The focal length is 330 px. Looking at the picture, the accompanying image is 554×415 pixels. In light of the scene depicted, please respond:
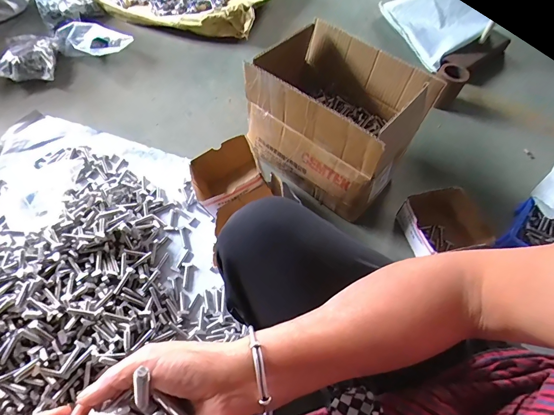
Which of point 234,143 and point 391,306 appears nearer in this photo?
point 391,306

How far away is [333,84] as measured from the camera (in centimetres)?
81.2

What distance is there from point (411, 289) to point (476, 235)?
1.987 feet

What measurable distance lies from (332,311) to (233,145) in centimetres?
54.1

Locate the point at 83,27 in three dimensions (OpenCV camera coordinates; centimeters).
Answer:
(-58.3, -54.4, 100.8)

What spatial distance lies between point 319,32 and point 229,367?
73.6 centimetres

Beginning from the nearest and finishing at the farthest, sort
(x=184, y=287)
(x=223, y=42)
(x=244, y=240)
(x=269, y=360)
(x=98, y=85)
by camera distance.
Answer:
(x=269, y=360), (x=244, y=240), (x=184, y=287), (x=98, y=85), (x=223, y=42)

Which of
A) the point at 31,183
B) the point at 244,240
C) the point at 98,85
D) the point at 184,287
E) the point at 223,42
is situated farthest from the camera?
the point at 223,42

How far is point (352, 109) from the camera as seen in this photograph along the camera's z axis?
79.5cm

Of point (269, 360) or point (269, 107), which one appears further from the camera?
point (269, 107)

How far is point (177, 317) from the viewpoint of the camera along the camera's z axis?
0.641 metres

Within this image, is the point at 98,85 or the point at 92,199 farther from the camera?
the point at 98,85

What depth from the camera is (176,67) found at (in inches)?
41.00

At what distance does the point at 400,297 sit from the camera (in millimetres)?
271

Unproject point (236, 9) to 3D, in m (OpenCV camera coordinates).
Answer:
(-0.130, -0.627, 1.059)

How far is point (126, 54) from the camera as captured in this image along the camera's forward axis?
3.499 feet

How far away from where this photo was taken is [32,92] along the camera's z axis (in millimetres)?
949

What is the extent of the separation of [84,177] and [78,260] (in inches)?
9.67

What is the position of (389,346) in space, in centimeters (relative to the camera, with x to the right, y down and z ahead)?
(8.8, 10.8, 26.1)

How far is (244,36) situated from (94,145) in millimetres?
574

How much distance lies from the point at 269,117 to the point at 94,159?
1.489 feet

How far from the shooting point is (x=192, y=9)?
1.173 metres

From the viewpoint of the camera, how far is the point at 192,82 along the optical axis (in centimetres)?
100.6
